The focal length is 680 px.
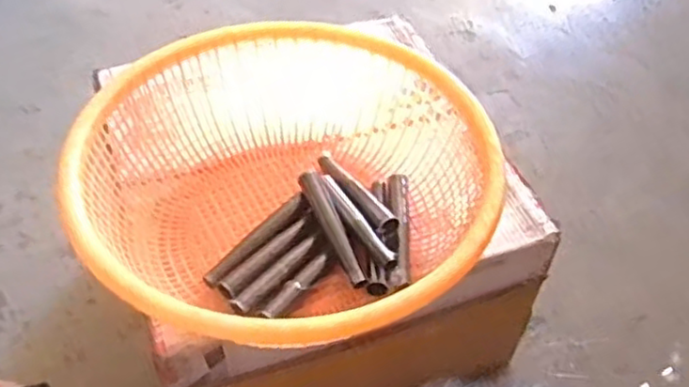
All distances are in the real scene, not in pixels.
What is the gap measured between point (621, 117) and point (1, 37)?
1251 mm

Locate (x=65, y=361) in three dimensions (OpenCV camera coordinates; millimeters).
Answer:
(-383, 230, 932)

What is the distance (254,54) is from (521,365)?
1.847 ft

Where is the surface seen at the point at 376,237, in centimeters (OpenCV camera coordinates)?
(3.2, 4.4, 67.8)

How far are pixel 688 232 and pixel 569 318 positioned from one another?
0.322 meters

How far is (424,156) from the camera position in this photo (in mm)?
762

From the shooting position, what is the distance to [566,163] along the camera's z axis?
124.4 centimetres

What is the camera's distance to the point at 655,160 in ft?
4.157

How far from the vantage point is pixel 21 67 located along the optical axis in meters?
1.333

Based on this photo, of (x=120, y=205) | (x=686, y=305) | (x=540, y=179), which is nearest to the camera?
(x=120, y=205)

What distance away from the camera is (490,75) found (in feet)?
4.467

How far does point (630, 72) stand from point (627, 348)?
2.119 feet

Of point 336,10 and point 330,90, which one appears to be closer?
point 330,90

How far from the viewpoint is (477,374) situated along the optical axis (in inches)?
35.81

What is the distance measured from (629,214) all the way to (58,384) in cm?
96.5

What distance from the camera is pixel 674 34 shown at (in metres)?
1.515

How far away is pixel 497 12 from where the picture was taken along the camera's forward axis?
1.525 metres

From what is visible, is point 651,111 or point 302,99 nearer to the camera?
point 302,99

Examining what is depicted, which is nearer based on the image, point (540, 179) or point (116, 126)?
point (116, 126)

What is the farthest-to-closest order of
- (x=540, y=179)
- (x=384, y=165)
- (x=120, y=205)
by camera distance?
(x=540, y=179), (x=384, y=165), (x=120, y=205)

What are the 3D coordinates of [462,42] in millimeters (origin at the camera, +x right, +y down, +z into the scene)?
(250, -318, 1421)

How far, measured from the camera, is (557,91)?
1.354 meters

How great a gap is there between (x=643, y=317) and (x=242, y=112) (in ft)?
2.275
